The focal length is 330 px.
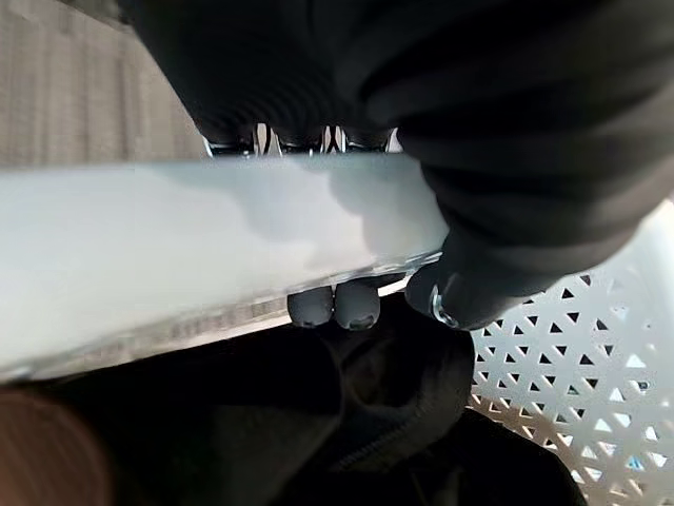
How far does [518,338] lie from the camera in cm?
19.7

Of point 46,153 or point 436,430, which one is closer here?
point 436,430

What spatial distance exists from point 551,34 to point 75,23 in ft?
3.056

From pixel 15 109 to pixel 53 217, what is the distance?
0.739 meters

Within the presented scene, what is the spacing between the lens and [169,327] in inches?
2.89

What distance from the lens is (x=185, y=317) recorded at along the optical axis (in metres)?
0.070

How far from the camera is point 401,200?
0.085 m

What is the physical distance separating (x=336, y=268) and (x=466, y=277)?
33 millimetres

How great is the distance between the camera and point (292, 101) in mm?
69

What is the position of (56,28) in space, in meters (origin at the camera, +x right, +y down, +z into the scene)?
(-0.538, -0.455, 0.607)

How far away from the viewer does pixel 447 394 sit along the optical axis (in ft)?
0.564

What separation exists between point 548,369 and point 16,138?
30.68 inches

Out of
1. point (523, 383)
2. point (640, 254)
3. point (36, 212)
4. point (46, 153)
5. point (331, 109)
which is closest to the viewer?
point (36, 212)

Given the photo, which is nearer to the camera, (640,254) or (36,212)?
(36,212)

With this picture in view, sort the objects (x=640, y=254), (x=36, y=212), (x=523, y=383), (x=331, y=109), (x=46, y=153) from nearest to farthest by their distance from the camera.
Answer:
(x=36, y=212)
(x=331, y=109)
(x=640, y=254)
(x=523, y=383)
(x=46, y=153)

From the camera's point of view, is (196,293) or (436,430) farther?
(436,430)

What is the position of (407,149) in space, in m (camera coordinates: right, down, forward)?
(0.012, -0.024, 0.066)

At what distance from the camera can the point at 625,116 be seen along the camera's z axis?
0.044 metres

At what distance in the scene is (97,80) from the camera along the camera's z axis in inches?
25.44

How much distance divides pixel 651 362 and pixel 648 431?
3.4 cm

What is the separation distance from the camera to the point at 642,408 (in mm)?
151

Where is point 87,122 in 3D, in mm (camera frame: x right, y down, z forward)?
(-479, -279, 618)
